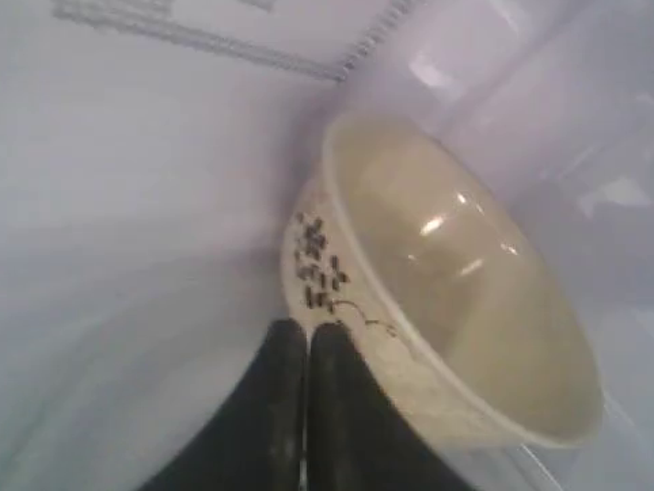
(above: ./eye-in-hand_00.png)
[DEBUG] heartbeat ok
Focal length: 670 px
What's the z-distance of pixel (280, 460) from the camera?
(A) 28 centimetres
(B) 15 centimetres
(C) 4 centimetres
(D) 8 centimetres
(D)
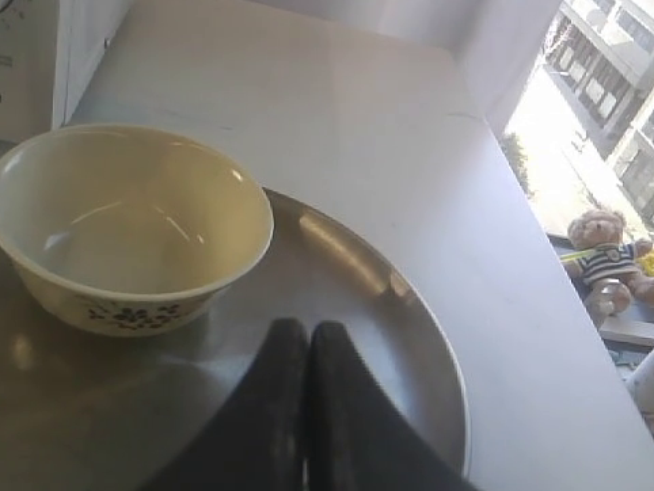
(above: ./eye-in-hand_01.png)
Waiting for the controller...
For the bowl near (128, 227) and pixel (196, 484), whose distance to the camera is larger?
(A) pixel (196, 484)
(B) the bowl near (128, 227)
(B)
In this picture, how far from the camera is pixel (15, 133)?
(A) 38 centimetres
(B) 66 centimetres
(A)
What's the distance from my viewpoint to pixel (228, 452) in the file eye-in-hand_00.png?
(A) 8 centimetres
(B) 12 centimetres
(A)
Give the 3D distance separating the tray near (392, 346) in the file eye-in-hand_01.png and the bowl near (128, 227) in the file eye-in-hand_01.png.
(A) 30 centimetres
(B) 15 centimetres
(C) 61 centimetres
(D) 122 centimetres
(B)
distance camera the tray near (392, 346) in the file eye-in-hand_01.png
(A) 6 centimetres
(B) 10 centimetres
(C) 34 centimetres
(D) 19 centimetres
(C)
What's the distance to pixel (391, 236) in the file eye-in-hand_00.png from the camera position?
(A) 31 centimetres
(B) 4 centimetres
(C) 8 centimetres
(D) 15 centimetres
(A)
